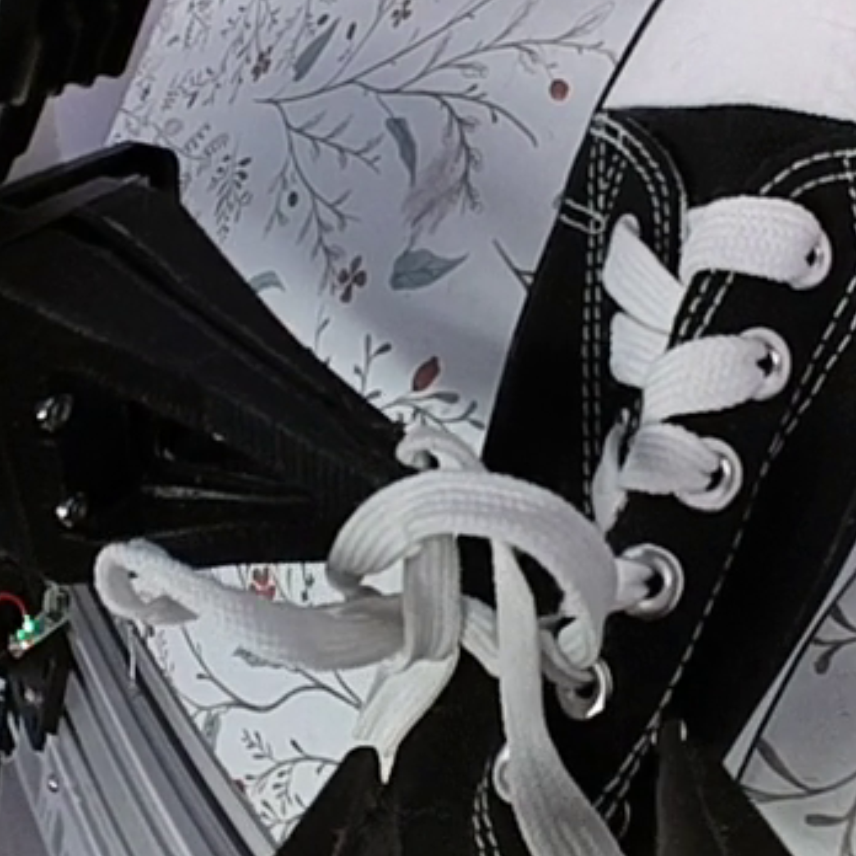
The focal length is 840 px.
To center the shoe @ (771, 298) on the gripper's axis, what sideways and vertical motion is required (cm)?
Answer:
It's 3.3 cm to the right and 4.6 cm up in the gripper's frame.
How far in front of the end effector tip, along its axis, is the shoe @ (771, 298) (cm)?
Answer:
Looks like 4.0 cm.
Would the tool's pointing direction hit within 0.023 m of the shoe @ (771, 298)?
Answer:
nope
